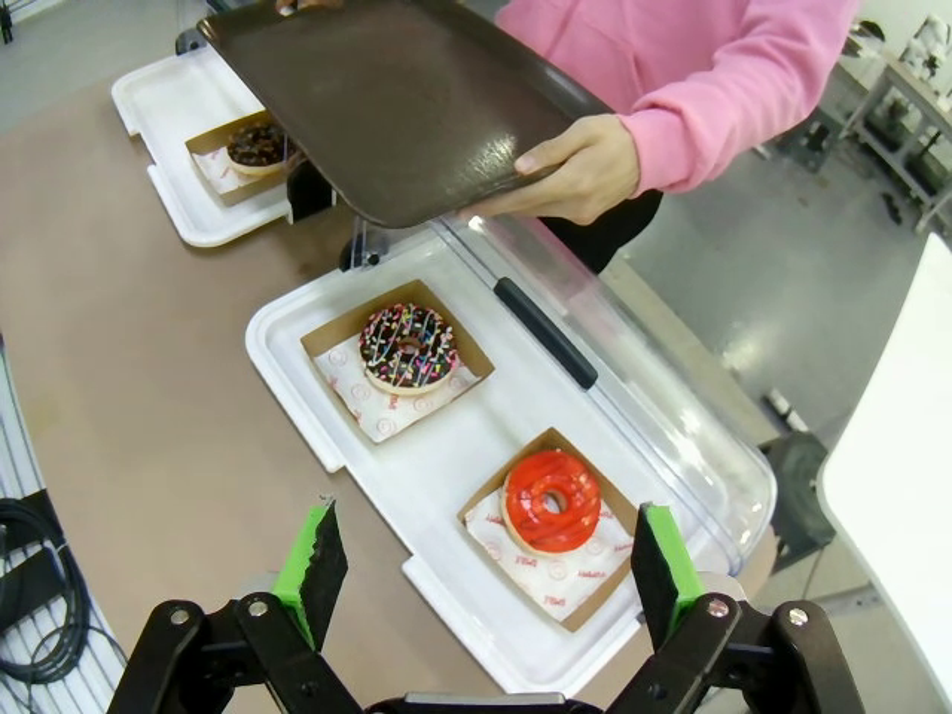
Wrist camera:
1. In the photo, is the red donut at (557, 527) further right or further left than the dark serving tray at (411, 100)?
Right.
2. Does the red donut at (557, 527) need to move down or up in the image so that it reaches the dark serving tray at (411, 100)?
Up.
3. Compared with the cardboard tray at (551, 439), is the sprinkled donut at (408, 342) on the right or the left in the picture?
Left.
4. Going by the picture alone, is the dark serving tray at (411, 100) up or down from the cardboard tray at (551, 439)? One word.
Up.
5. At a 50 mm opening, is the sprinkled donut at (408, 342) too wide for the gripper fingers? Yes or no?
Yes.
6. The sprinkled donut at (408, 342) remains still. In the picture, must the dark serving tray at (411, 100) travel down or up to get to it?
Down.
